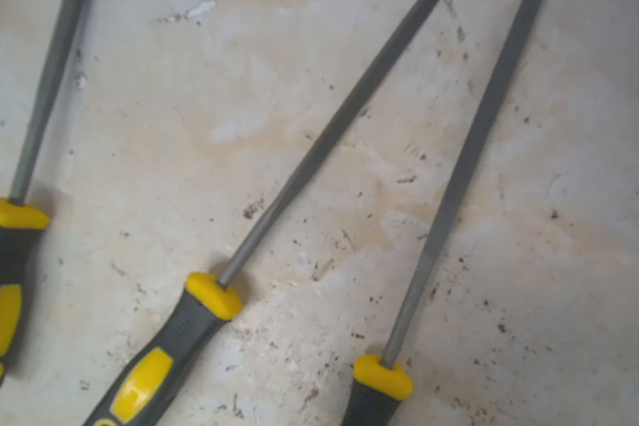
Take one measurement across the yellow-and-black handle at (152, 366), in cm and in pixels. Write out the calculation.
Actual size ~ 1.5 cm
Opposite edges: (136, 354), (179, 386)
Size in pixels = sqrt((179 - 136)**2 + (386 - 354)**2) = 54 px
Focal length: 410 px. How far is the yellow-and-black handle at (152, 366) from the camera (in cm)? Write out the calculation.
Distance = focal length * actual size / size in pixels = 410 * 1.5 / 54 = 11.4 cm
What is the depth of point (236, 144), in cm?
11.7
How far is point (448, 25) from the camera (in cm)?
10.6
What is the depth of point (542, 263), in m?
0.109
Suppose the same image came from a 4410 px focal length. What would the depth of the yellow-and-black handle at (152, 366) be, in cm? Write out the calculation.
Distance = focal length * actual size / size in pixels = 4410 * 1.5 / 54 = 122.5 cm
